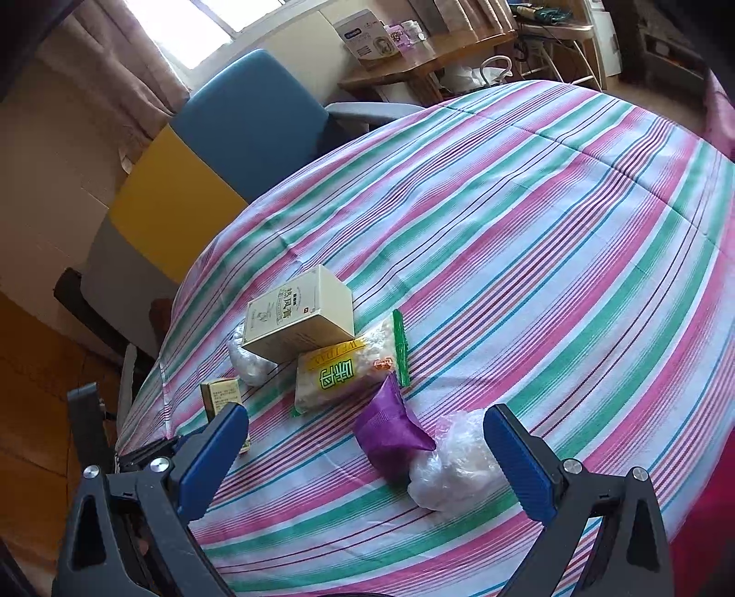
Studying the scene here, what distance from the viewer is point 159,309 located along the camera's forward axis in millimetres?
799

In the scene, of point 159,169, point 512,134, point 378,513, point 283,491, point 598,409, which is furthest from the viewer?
point 159,169

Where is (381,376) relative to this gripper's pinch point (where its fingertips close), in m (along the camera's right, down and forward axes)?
(0.010, 0.002, 0.065)

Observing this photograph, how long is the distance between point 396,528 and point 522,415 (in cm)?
11.1

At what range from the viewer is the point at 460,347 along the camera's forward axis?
192 millimetres

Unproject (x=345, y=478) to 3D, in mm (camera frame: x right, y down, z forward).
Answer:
(-15, 118, 189)

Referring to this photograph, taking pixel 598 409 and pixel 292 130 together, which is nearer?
pixel 598 409

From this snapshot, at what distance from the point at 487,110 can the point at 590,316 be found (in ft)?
1.125

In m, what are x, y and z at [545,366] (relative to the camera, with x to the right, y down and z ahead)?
(0.114, 0.029, 0.152)

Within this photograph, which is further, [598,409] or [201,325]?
[201,325]

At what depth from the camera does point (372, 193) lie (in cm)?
32.9

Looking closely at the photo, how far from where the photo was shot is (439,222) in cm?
25.6

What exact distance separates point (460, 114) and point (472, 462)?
0.444 m

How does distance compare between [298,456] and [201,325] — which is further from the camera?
[201,325]

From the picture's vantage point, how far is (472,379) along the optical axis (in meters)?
0.177

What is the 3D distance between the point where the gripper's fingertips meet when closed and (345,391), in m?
0.080

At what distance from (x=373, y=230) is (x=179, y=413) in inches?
15.02

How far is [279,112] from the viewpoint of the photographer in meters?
0.641

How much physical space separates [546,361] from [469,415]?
0.070m

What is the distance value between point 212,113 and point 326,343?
0.835m

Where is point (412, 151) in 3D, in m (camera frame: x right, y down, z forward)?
(0.064, -0.231, 0.330)

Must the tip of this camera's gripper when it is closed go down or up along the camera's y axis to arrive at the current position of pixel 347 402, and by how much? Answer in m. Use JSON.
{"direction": "down", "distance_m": 0.029}

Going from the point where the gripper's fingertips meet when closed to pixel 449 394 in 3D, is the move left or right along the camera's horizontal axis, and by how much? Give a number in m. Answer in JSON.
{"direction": "right", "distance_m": 0.055}

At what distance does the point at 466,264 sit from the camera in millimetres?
219

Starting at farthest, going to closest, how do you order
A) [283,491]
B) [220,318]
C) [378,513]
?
[220,318], [283,491], [378,513]

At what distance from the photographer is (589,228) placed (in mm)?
168

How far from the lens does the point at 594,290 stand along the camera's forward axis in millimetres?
151
